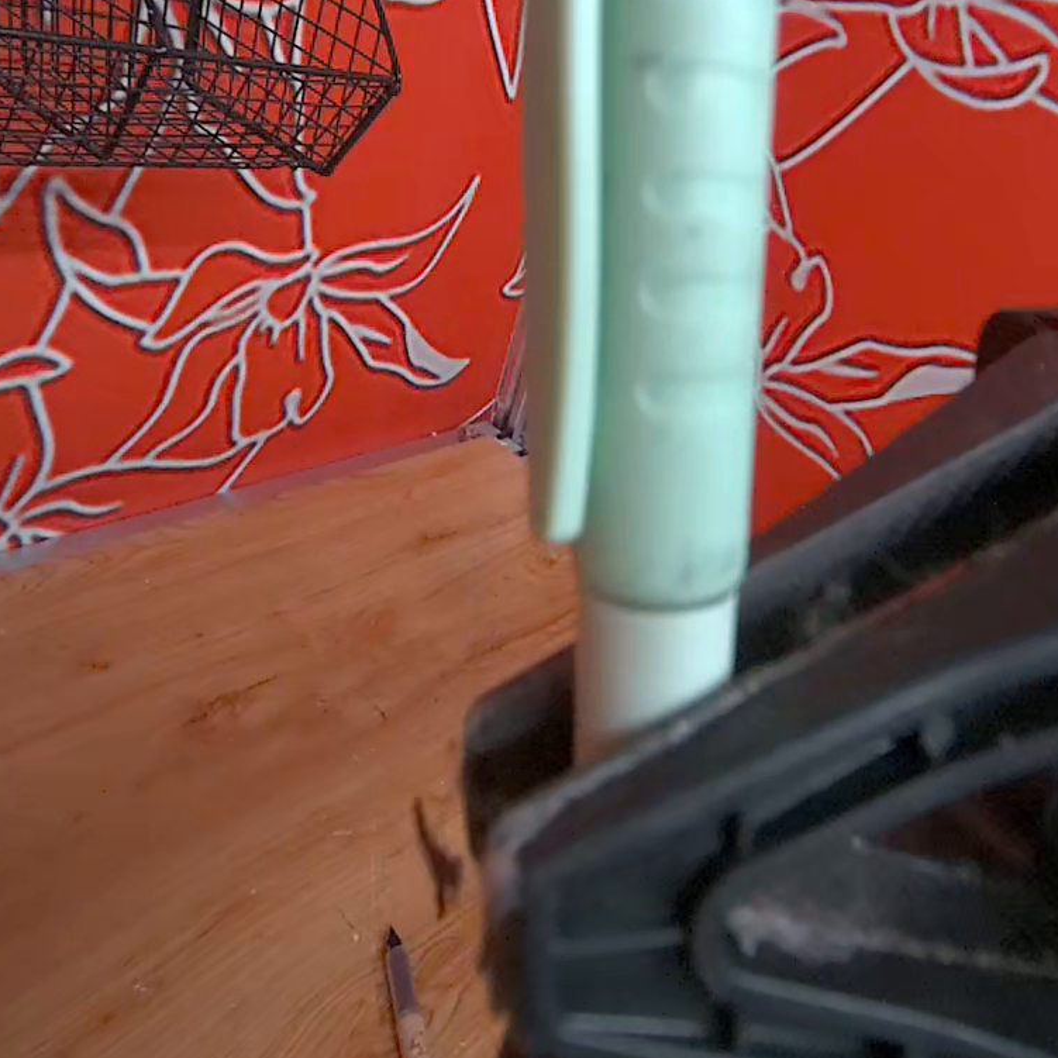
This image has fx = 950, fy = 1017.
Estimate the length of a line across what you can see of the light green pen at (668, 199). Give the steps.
Real span ≈ 1.4 cm
Edge pixels: (527, 192), (765, 204)
Span in pixels = √((765 - 527)² + (204 - 192)²) = 238 px
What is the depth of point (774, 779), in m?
0.06
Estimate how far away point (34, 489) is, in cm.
58.3
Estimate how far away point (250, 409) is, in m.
0.69
